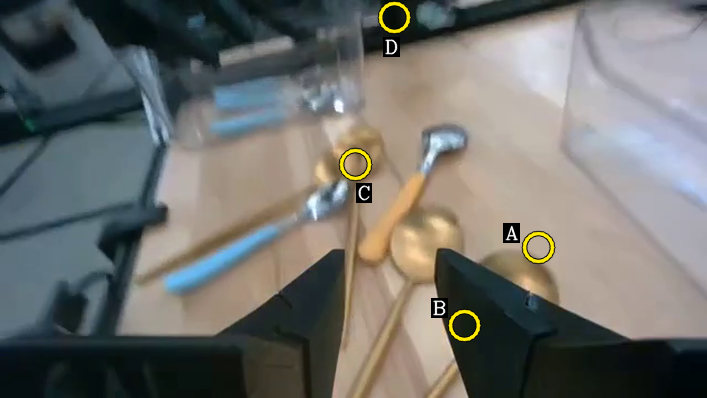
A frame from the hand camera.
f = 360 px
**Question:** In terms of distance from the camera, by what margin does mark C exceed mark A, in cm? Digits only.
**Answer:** 7.0

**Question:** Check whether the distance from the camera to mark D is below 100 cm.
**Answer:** Yes.

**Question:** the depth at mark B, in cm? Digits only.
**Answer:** 8.4

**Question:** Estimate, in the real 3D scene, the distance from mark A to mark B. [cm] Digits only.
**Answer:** 18.3

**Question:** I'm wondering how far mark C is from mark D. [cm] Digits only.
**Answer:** 34.4

